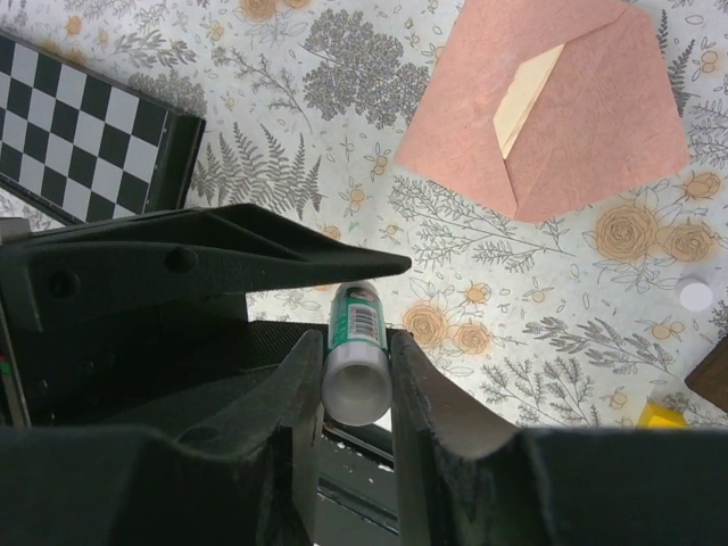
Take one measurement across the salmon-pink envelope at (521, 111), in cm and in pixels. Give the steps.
Real size ≈ 18.3 cm
Opposite edges: (415, 111), (677, 111)
Size in pixels = 677 - 415 = 262 px
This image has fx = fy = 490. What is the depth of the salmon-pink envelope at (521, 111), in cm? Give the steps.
Depth = focal length · real size / size in pixels = 490 · 18.3 / 262 = 34.2 cm
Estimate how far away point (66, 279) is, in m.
0.133
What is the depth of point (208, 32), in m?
0.463
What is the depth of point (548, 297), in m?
0.386
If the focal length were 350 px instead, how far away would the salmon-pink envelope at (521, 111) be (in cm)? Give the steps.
Depth = focal length · real size / size in pixels = 350 · 18.3 / 262 = 24.4 cm
